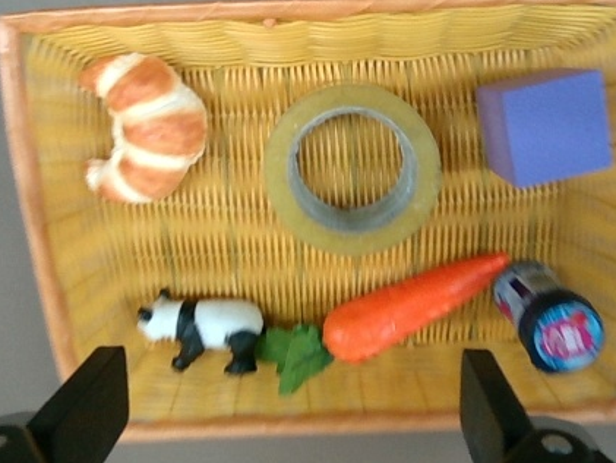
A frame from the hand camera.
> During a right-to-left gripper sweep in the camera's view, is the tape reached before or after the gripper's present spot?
before
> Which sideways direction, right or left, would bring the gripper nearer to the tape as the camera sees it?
right
